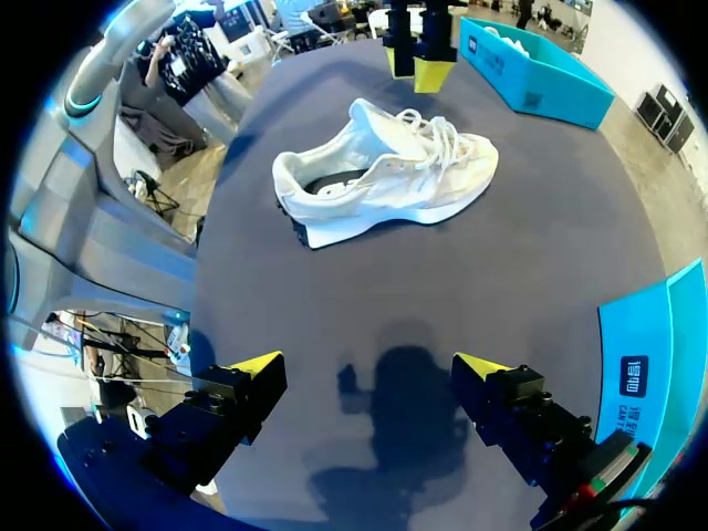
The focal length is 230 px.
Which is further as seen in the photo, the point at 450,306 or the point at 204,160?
the point at 204,160

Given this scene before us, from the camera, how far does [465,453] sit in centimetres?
19.9

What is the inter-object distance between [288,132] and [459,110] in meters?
0.344

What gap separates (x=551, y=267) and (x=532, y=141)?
253 mm

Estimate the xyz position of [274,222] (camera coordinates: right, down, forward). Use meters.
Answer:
(-0.143, -0.074, 0.327)

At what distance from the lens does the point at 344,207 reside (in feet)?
0.752

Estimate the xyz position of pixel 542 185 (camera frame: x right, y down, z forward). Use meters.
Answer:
(0.276, -0.138, 0.277)

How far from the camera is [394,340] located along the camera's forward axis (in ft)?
0.835

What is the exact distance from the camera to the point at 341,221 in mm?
263

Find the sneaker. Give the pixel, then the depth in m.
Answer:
(382, 170), 0.204 m

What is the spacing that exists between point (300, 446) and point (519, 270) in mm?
361

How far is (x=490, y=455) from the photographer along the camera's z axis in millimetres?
191

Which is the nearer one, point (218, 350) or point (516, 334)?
point (516, 334)

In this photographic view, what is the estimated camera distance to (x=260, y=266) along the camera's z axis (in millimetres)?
310

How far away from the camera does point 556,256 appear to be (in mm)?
246

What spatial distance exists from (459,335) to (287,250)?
249 mm

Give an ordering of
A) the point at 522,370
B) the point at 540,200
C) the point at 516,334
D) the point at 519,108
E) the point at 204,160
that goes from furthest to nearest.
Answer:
the point at 204,160 > the point at 519,108 > the point at 540,200 > the point at 516,334 > the point at 522,370

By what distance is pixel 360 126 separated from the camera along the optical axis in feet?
0.743
